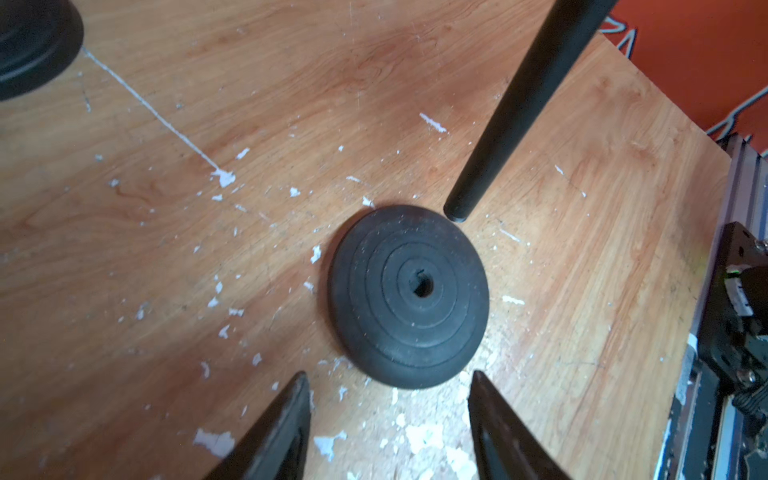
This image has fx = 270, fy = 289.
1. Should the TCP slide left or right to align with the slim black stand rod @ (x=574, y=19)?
right
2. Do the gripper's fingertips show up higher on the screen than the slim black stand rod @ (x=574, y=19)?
no
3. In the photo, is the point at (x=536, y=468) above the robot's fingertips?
no
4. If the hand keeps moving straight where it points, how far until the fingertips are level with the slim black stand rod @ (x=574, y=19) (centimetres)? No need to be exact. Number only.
4
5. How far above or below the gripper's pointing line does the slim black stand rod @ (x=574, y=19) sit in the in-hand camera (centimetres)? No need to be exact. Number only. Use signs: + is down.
-10
